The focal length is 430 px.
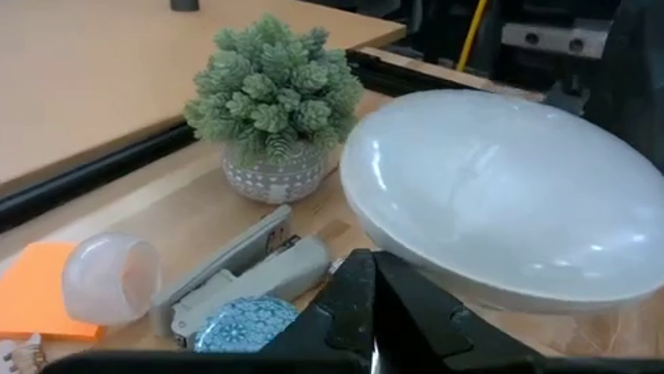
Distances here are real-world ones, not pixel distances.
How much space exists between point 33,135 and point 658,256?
1.709ft

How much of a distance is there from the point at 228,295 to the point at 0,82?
1.685 ft

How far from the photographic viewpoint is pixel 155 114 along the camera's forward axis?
0.498 meters

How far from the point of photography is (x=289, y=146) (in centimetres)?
31.2

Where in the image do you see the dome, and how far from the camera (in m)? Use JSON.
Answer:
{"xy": [515, 197], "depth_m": 0.122}

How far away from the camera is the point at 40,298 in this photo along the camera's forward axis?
0.255m

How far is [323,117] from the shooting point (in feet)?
0.982

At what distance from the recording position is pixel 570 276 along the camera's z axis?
10.2cm

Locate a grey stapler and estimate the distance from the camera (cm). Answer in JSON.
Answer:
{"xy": [240, 269], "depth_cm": 28.1}

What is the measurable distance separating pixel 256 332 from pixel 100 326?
105 millimetres

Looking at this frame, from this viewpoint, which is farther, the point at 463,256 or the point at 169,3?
the point at 169,3

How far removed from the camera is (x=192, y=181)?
1.263ft

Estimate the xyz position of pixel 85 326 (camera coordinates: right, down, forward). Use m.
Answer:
(-0.146, 0.082, 0.244)

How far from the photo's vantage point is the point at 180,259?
305 mm

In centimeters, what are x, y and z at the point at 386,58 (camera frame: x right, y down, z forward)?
(9.1, -21.7, 72.5)

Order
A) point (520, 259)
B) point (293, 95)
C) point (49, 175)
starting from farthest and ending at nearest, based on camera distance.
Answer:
point (49, 175), point (293, 95), point (520, 259)

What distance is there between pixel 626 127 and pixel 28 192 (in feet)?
1.274

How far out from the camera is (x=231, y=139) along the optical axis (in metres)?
0.309
